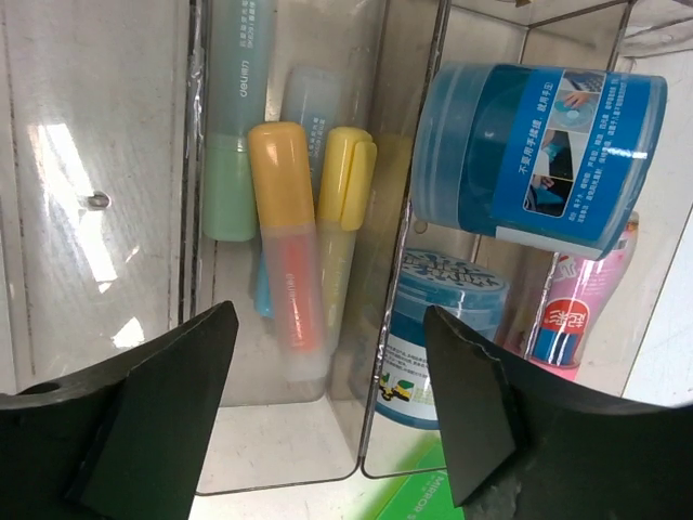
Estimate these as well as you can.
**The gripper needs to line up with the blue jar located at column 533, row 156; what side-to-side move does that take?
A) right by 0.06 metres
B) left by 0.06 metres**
A)

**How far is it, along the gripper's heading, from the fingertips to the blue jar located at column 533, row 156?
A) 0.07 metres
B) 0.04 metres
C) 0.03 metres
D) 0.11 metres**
C)

